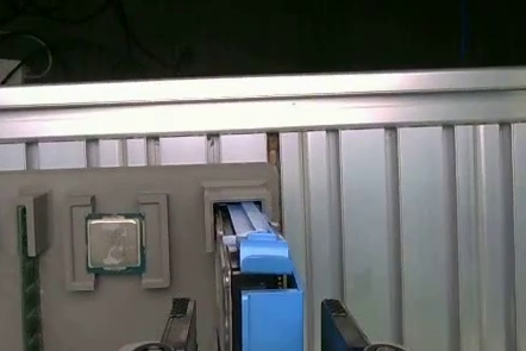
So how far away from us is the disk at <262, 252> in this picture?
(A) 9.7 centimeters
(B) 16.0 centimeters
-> B
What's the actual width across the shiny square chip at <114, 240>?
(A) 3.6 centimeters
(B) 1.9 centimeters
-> A
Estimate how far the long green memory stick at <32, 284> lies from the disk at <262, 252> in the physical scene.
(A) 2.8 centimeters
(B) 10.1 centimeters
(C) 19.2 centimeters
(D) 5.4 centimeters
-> C
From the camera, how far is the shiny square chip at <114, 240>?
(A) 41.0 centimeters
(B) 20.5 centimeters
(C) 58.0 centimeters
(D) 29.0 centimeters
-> D
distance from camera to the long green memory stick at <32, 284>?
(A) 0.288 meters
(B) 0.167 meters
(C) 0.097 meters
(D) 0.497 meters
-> A
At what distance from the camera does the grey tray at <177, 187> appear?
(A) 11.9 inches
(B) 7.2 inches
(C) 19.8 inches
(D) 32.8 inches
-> A
